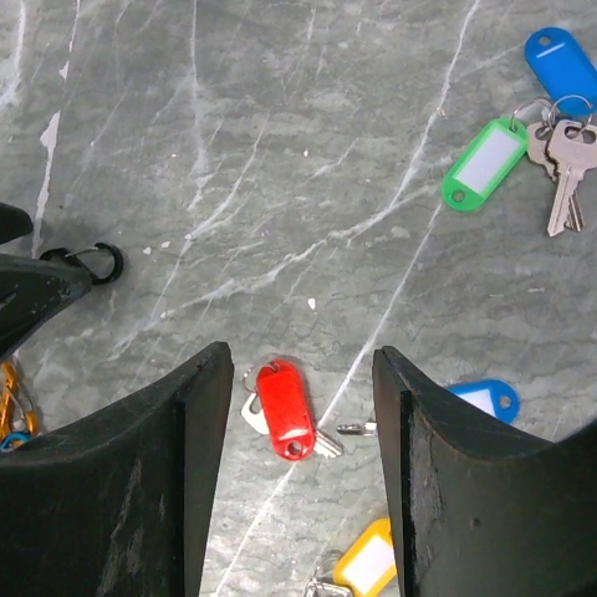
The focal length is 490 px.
Split the photo with one vertical cut so the green key at pixel [489, 158] and the red-tagged key at pixel [279, 382] land in different parts: is the red-tagged key at pixel [279, 382] in the right or left part? Answer: left
If paper is unrolled rightward across the image from beyond both, which of the green key at pixel [489, 158] or the red-tagged key at pixel [279, 382] vanishes under it second? Answer: the green key
If you swept your eyes up from the bottom edge of the picture, which of the red-tagged key at pixel [279, 382] or the green key at pixel [489, 158] would you come to first? Answer: the red-tagged key
